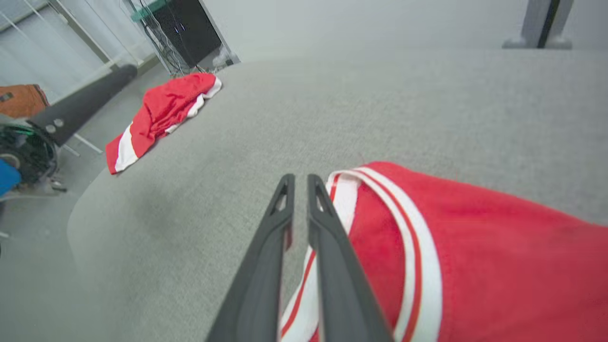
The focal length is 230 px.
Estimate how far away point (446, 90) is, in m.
0.231
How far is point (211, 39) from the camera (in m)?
1.877
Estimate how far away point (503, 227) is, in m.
0.109
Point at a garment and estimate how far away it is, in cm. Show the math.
Location: (174, 100)
Endpoints: (106, 153), (209, 73)
Apparent span = √((209 - 106)² + (153 - 73)²) = 130 px
Real span ≈ 24.1 cm
Depth = focal length · real span / apparent span = 230 · 24.1 / 130 = 42.6 cm
